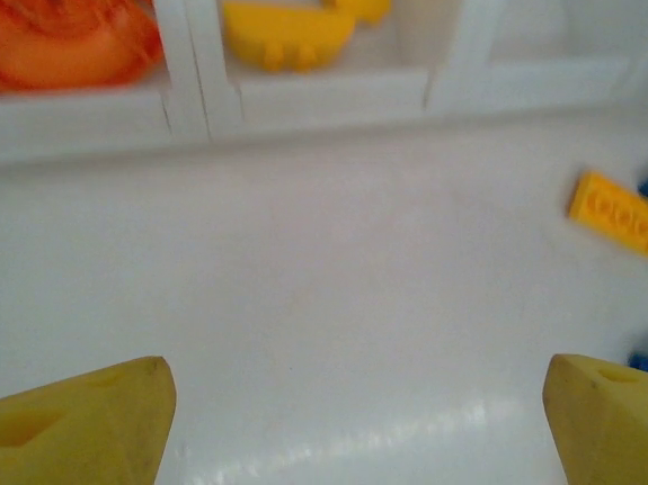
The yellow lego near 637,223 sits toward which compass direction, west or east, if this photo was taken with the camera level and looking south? west
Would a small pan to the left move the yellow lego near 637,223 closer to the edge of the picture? yes
